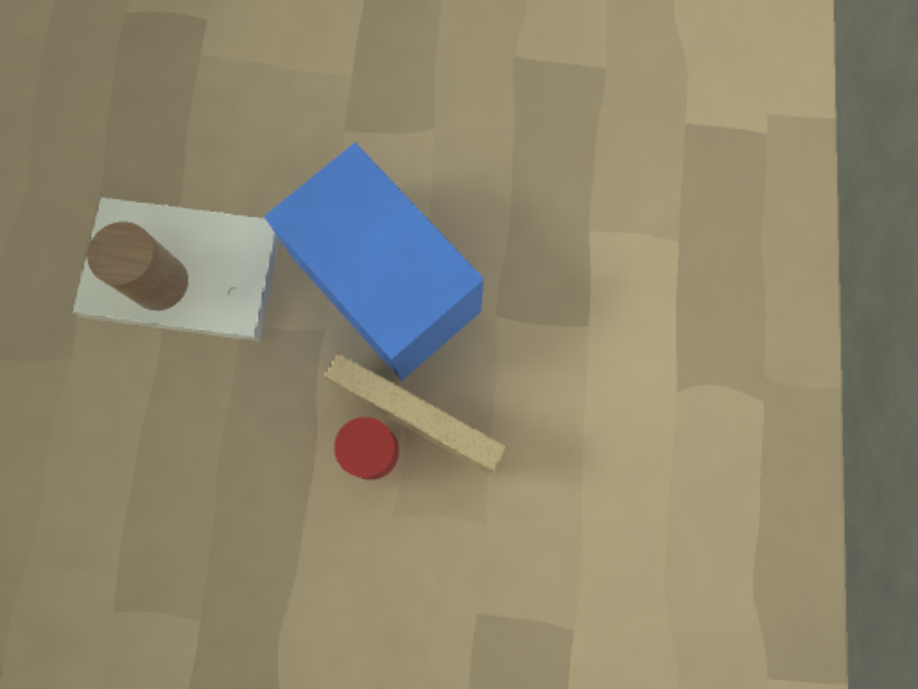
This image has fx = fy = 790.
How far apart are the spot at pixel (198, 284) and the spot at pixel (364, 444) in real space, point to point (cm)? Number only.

13

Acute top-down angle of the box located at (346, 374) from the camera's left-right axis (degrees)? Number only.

29

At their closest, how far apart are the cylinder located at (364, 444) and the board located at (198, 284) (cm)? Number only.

7

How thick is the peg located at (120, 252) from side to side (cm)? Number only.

3

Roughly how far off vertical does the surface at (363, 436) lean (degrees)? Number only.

90

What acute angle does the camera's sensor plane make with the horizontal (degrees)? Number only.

12

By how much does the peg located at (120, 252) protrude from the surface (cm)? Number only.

5

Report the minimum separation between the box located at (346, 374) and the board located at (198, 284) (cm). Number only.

5

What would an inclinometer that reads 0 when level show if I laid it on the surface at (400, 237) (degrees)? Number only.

0

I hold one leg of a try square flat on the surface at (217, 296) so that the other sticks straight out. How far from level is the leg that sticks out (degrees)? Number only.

89

